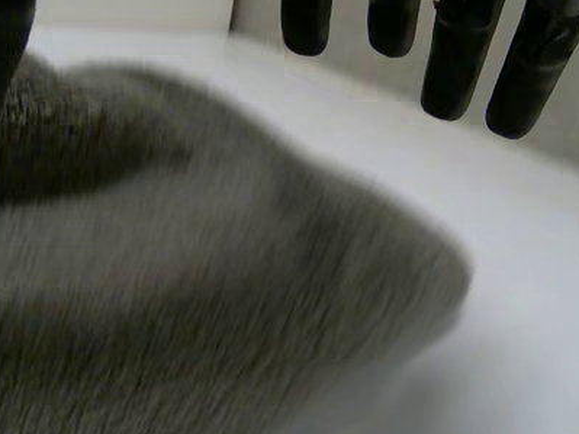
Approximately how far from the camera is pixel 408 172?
19.13 inches

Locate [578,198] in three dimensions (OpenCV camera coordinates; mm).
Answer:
(257, -16, 515)

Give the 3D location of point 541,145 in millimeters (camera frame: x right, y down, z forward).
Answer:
(268, -75, 617)

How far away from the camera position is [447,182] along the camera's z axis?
0.482 m

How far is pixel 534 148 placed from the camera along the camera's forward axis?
622mm

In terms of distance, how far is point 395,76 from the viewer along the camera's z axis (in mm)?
725

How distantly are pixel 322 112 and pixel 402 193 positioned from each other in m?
0.188

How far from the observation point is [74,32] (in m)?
0.691

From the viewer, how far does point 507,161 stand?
568 millimetres

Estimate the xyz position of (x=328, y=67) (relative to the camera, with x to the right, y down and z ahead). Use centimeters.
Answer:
(5.3, -20.1, 79.1)

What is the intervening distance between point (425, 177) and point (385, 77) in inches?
11.40

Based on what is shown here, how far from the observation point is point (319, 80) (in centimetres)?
71.9

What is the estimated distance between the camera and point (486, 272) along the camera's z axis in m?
0.343

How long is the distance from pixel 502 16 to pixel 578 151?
0.164 meters

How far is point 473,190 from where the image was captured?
1.561 feet
